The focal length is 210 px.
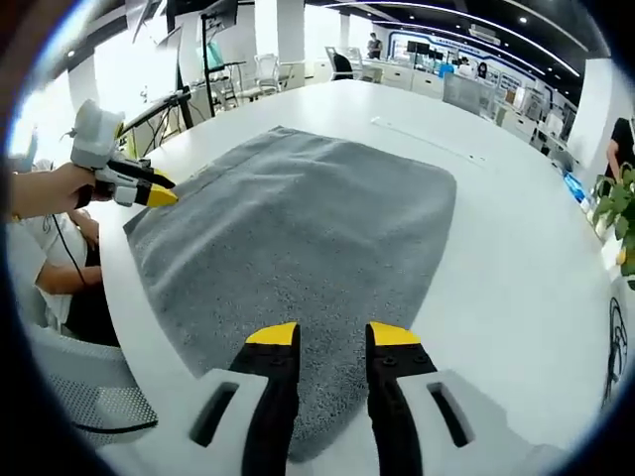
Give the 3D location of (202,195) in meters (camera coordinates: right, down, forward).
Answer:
(-0.171, -0.051, 0.249)

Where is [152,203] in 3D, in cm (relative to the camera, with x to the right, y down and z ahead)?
(-23.7, -3.9, 20.9)

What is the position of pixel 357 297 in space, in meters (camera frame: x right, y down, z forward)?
(0.024, 0.052, 0.161)

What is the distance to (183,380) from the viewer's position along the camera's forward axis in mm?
107

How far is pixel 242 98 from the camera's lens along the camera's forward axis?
2281 mm

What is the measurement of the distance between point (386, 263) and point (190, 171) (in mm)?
344

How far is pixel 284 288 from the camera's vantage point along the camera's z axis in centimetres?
16.6

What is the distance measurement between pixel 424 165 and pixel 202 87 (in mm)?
2164

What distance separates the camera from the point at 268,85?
8.026ft

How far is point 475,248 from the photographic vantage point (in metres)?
0.192

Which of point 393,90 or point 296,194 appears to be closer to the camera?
point 296,194

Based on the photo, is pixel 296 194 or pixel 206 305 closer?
pixel 206 305

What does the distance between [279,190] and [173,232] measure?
146mm

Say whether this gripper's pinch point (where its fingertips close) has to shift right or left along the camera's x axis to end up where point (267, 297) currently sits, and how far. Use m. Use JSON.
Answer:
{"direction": "left", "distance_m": 0.060}

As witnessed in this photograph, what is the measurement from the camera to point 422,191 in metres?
0.250

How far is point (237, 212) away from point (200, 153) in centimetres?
23.9

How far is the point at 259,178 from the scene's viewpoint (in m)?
0.268

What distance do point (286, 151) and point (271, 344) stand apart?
303mm

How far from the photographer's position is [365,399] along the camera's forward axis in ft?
0.357

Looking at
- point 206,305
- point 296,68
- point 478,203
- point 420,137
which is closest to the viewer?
point 206,305

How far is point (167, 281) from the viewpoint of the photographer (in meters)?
0.165

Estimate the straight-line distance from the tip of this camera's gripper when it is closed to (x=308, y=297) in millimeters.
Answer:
43

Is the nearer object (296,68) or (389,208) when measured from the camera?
(389,208)

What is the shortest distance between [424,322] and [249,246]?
171 mm

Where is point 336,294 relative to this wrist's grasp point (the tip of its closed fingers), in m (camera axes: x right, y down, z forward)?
(-0.004, -0.006, 0.036)

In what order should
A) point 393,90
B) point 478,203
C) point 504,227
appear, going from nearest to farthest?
point 504,227 → point 478,203 → point 393,90

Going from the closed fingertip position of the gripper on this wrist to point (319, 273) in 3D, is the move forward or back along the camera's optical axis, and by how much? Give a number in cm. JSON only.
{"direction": "forward", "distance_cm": 4.8}
